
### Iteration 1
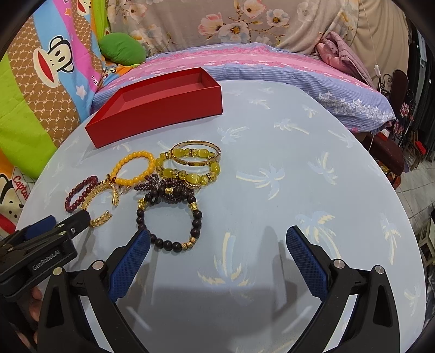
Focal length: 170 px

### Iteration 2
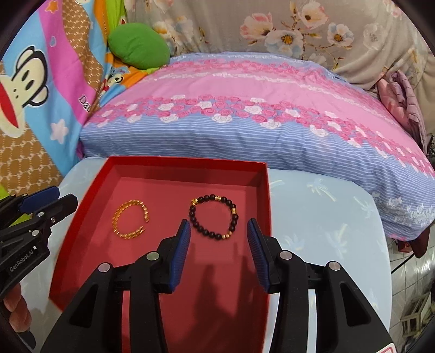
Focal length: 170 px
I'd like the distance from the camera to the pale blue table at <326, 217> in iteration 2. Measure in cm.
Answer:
about 19.6 centimeters
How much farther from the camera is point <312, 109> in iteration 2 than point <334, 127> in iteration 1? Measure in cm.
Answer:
11.0 centimeters

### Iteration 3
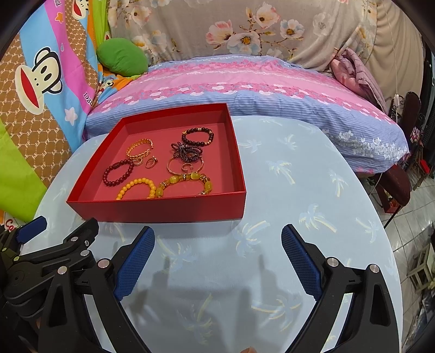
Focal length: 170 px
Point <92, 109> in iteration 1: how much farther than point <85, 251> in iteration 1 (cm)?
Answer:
about 33.0 centimeters
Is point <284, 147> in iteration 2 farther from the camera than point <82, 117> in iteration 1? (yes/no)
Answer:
no
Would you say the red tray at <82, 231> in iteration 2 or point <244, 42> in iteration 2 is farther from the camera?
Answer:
point <244, 42> in iteration 2
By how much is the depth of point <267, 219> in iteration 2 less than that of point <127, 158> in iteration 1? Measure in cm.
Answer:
4.5 centimeters
